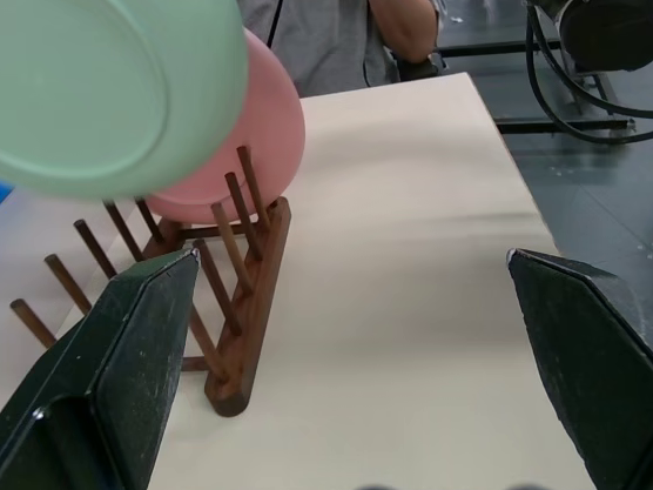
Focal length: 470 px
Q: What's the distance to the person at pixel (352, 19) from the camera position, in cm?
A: 89.3 cm
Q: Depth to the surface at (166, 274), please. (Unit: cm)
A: 8.4 cm
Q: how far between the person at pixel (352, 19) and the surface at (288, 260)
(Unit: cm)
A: 68.7 cm
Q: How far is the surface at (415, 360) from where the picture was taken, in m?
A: 0.283 m
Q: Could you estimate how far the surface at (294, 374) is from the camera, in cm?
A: 29.0 cm
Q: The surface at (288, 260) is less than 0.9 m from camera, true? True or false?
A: true
